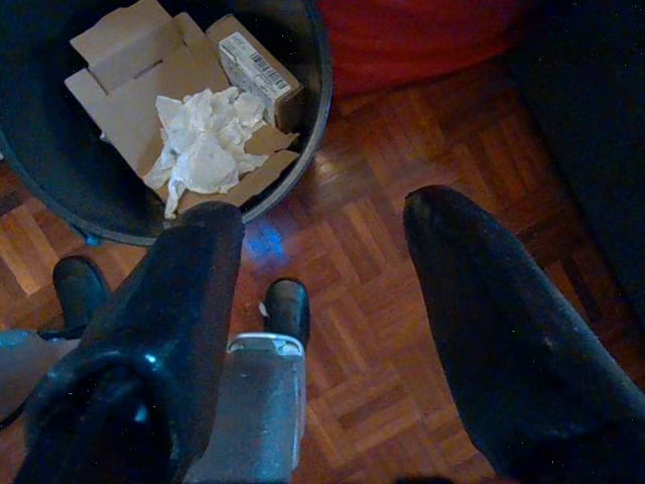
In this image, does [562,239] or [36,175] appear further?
[562,239]

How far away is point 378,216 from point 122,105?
38.8 centimetres

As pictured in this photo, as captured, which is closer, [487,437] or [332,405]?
[487,437]

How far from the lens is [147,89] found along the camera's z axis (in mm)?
461

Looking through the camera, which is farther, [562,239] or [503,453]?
[562,239]

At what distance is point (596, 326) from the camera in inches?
27.05

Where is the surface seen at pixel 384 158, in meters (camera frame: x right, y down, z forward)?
(0.100, -0.124, 0.645)

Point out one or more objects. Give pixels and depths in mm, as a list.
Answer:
- bin held flattened cardboard [132,96]: 453 mm
- small carton [257,71]: 464 mm

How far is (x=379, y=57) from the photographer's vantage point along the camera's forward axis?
51.4 cm

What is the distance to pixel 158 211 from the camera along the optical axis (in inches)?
18.05

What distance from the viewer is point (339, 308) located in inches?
25.78

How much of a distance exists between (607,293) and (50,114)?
0.841 m

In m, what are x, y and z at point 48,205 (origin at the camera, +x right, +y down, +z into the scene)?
(-0.235, -0.027, 0.346)

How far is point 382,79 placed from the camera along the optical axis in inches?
22.48

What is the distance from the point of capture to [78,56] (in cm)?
42.9

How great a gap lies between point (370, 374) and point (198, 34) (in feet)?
1.802

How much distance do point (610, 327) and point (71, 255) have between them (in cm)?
90.3

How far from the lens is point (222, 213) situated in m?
0.089
